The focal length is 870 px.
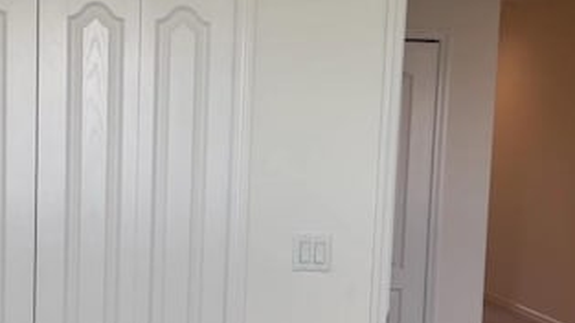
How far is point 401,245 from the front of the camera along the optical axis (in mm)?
4742

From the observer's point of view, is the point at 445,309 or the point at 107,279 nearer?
the point at 107,279

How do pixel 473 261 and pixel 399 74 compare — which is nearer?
pixel 399 74

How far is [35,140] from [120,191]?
0.94 ft

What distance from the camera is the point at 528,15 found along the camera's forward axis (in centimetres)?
763

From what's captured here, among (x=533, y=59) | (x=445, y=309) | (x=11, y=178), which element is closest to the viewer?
(x=11, y=178)

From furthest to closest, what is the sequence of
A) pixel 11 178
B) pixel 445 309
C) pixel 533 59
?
pixel 533 59 → pixel 445 309 → pixel 11 178

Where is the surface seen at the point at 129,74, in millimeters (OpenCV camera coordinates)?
(-464, -255, 2557)

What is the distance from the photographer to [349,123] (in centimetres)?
268

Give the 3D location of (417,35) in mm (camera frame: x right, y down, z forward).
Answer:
(688, -664, 4747)

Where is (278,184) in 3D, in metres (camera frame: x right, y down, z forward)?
(-0.03, 0.07, 2.65)

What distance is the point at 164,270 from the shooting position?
261 centimetres

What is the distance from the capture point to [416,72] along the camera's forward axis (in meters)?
4.72

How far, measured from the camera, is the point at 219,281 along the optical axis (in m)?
2.63

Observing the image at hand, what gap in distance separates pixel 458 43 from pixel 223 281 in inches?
103

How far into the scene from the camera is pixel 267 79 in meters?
2.63

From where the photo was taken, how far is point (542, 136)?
24.2 feet

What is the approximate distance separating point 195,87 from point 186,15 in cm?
21

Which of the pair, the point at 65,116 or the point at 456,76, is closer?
the point at 65,116

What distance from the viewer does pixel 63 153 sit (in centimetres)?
253

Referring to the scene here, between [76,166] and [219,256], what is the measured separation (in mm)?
505

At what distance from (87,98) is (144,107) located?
168 millimetres

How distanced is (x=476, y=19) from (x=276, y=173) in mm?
2525
